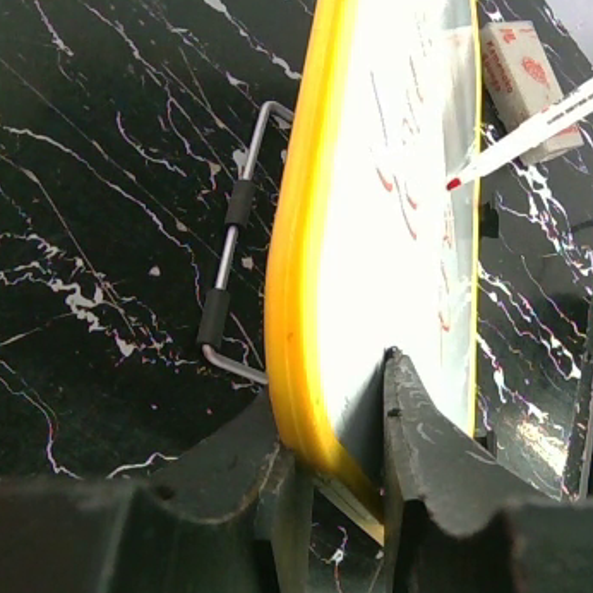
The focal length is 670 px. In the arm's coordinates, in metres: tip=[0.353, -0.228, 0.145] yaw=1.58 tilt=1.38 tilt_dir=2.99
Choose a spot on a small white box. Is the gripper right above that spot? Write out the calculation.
Small white box: pixel (516, 72)
Where the gripper would land: (106, 464)
Error right in the image ≈ 0.259 m
Error up in the image ≈ 0.331 m
Image right, in the arm's axes = (cos(yaw), sin(yaw)) = (cos(1.58), sin(1.58)) = (-0.009, 1.000)
Image up, in the arm's axes = (-sin(yaw), cos(yaw)) = (-1.000, -0.009)
Move = error right × image right + error up × image up = 0.259 × (-0.009, 1.000) + 0.331 × (-1.000, -0.009) = (-0.333, 0.256) m
New position = tip + move = (0.353, -0.228) + (-0.333, 0.256) = (0.020, 0.028) m
Length of the move = √((-0.333)² + 0.256²) = 0.420 m
Lined up (within 0.02 m)? 0.420 ≥ 0.02, so no
